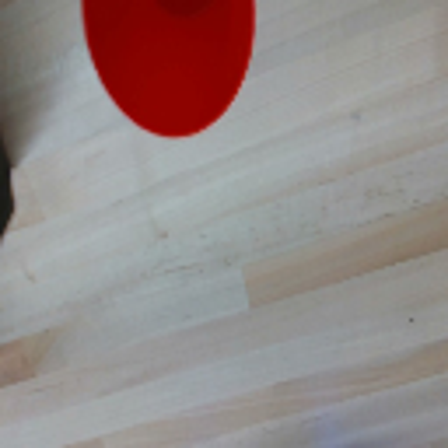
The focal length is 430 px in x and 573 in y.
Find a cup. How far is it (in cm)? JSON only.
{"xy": [169, 61], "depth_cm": 22.4}
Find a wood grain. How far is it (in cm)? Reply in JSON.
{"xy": [246, 299], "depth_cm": 35.7}
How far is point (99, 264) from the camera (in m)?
0.341
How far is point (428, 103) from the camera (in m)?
0.290
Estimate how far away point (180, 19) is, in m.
0.241
